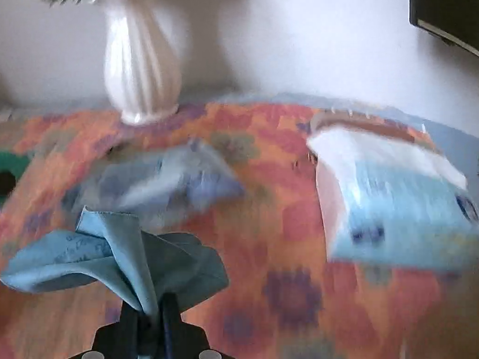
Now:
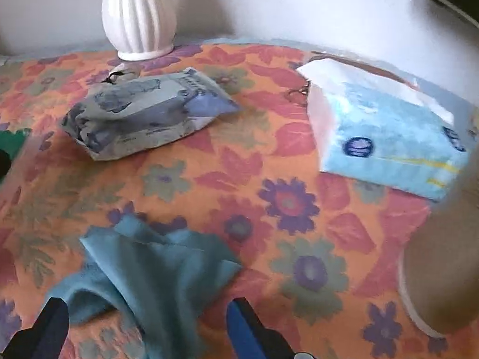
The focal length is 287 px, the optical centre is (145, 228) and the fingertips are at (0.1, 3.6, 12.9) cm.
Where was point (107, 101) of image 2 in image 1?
[108, 185]
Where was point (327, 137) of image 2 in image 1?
[336, 225]
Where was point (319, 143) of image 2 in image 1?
[327, 226]
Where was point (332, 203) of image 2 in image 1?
[338, 296]
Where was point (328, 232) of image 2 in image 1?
[332, 329]
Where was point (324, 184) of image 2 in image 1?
[330, 274]
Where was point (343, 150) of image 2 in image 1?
[352, 239]
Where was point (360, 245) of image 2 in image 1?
[363, 340]
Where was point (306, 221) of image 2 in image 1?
[310, 318]
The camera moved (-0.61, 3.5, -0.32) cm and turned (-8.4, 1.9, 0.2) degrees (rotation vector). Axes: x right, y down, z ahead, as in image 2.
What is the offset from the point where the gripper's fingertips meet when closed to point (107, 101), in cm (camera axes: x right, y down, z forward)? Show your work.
Same point in image 1: (108, 185)
Lens distortion: too large to triangulate
Estimated depth ≈ 19.3 cm
Right of the camera ≈ -2.8 cm
Down from the camera ≈ -9.2 cm
Offset = (right, down, depth) − fingertips = (-2.8, -9.2, 19.3) − (0.1, 3.6, 12.9) = (-2.9, -12.8, 6.4) cm
Would the fingertips close on that exact spot? no
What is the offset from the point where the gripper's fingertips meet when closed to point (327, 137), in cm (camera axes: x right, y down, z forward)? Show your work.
Same point in image 1: (336, 225)
Lens distortion: too large to triangulate
Estimated depth ≈ 15.2 cm
Right of the camera ≈ 11.8 cm
Down from the camera ≈ -5.9 cm
Offset = (right, down, depth) − fingertips = (11.8, -5.9, 15.2) − (0.1, 3.6, 12.9) = (11.7, -9.5, 2.3) cm
Would the fingertips close on that exact spot? no
